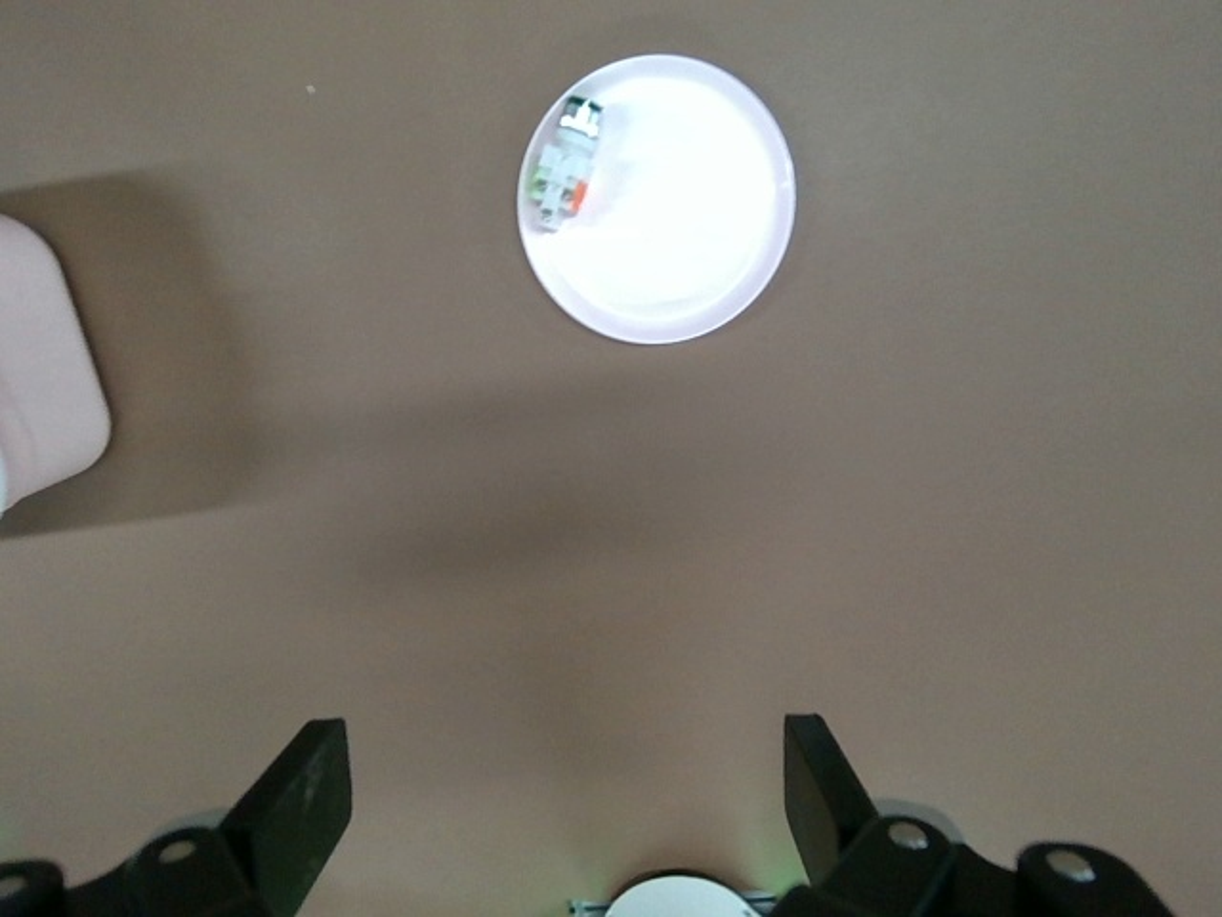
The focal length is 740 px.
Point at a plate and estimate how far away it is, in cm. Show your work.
Position in the image: (676, 239)
Edges: (656, 56), (656, 342)
Span in pixels = 342 - 56 = 286 px
True span ~ 18.7 cm
Distance = focal length * true span / span in pixels = 740 * 18.7 / 286 = 48.4 cm
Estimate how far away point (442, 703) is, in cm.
62.4
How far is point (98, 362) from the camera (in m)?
0.567
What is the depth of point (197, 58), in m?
0.506
